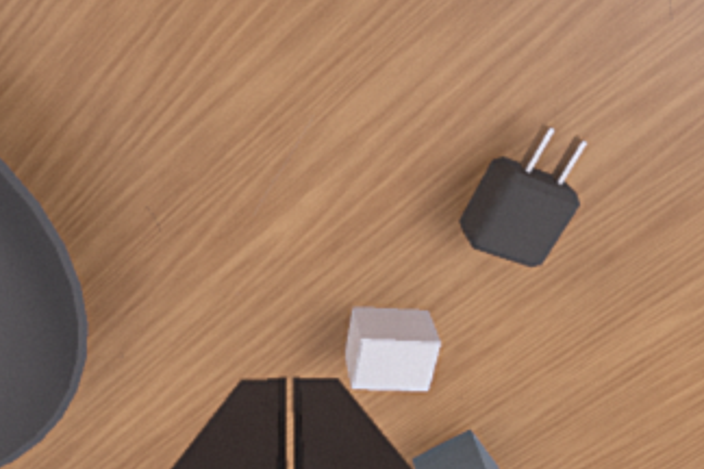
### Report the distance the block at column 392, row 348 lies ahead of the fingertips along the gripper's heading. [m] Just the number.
0.112

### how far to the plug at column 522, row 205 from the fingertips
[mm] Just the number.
134

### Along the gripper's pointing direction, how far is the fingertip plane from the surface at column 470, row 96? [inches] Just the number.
4.9

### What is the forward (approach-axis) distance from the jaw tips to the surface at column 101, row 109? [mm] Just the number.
120

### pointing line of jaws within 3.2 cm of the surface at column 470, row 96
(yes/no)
No.

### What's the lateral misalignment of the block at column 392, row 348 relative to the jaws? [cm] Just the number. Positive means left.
-3.7

